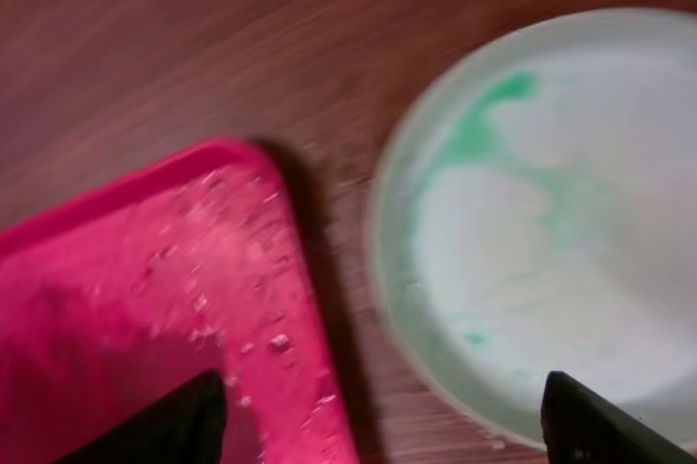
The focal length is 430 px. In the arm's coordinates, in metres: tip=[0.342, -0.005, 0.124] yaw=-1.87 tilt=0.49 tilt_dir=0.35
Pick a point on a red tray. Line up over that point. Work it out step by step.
Red tray: at (140, 302)
Going straight down, the gripper lands at: (463, 292)
Offset right in the image ≈ -0.226 m
Offset up in the image ≈ -0.023 m
Image right, in the arm's axes = (cos(yaw), sin(yaw)) = (cos(-1.87), sin(-1.87)) = (-0.295, -0.956)
Image up, in the arm's axes = (-sin(yaw), cos(yaw)) = (0.956, -0.295)
Move = offset right × image right + offset up × image up = -0.226 × (-0.295, -0.956) + (-0.023) × (0.956, -0.295) = (0.045, 0.223) m
Target = tip + move = (0.342, -0.005) + (0.045, 0.223) = (0.387, 0.218) m
Distance to move = √(0.045² + 0.223²) = 0.227 m
Lined up already (within 0.02 m)? 0.227 ≥ 0.02, so no
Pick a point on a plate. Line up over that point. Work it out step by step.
Plate: at (598, 236)
Going straight down, the gripper lands at: (463, 292)
Offset right in the image ≈ 0.062 m
Offset up in the image ≈ 0.031 m
Image right, in the arm's axes = (cos(yaw), sin(yaw)) = (cos(-1.87), sin(-1.87)) = (-0.295, -0.956)
Image up, in the arm's axes = (-sin(yaw), cos(yaw)) = (0.956, -0.295)
Move = offset right × image right + offset up × image up = 0.062 × (-0.295, -0.956) + 0.031 × (0.956, -0.295) = (0.011, -0.068) m
Target = tip + move = (0.342, -0.005) + (0.011, -0.068) = (0.353, -0.073) m
Distance to move = √(0.011² + (-0.068)²) = 0.069 m
Lined up already (within 0.02 m)? 0.069 ≥ 0.02, so no
